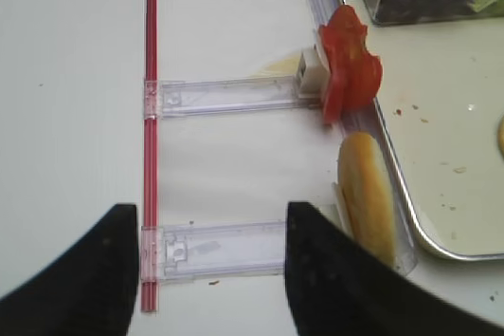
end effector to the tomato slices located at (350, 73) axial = 24.8 centimetres
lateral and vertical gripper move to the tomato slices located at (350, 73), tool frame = right by 11.1 centimetres and down by 2.3 centimetres
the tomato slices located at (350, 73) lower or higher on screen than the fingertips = higher
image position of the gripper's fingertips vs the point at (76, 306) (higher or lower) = higher
